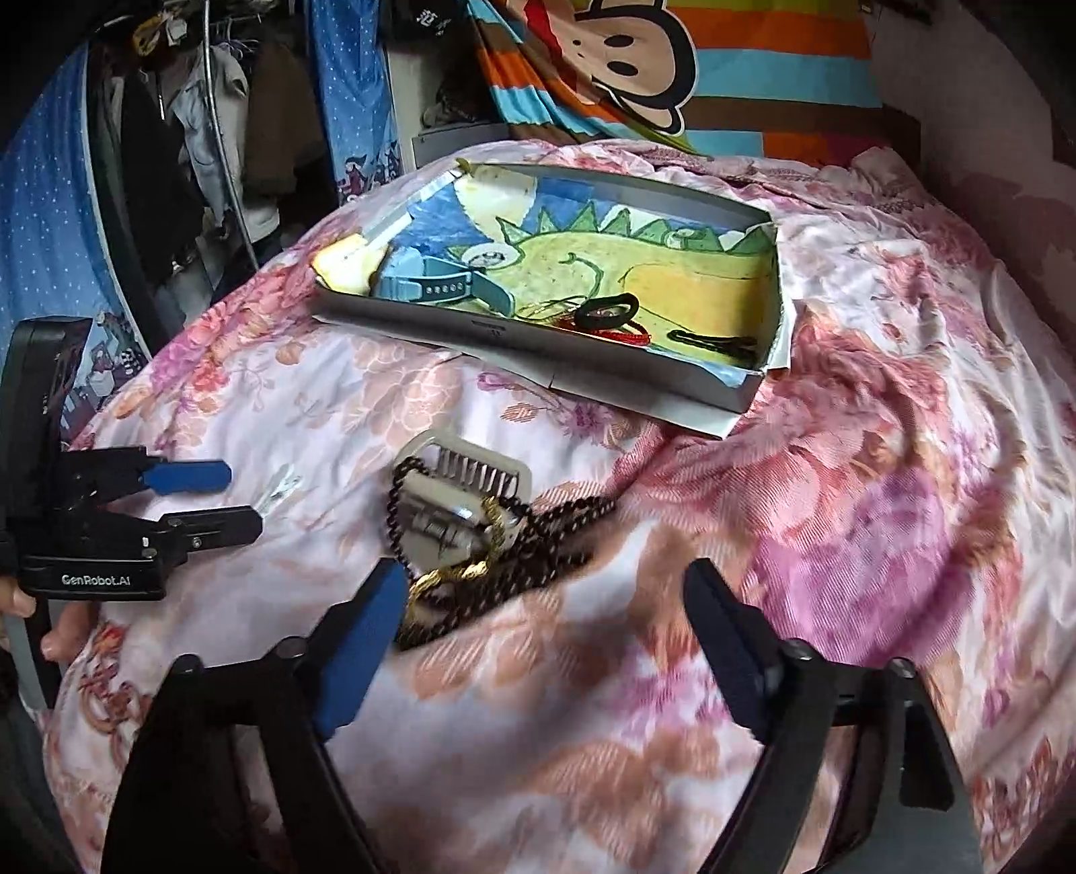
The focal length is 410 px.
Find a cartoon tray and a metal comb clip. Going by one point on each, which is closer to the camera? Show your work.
Cartoon tray: at (491, 238), depth ≈ 34.2 cm
Metal comb clip: at (442, 517), depth ≈ 16.5 cm
Depths: 16.5 < 34.2
Answer: metal comb clip
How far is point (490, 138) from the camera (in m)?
1.005
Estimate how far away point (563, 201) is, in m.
0.364
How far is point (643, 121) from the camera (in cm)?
101.6
